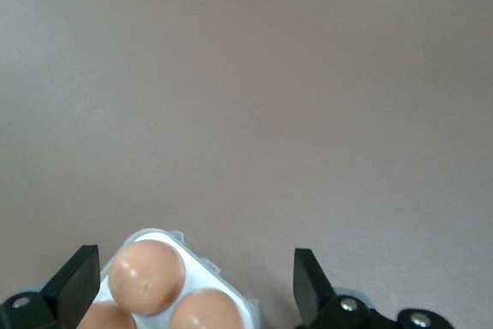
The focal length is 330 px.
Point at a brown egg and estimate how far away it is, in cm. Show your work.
Pixel: (147, 270)
Endpoints: (109, 277), (184, 277)
Size in pixels = 184 - 109 = 75 px
Actual size ≈ 4.4 cm
Distance from the camera = focal length * actual size / size in pixels = 330 * 4.4 / 75 = 19.4 cm
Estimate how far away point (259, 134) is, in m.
0.279
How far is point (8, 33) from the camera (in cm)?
42.7
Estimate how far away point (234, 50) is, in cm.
33.0
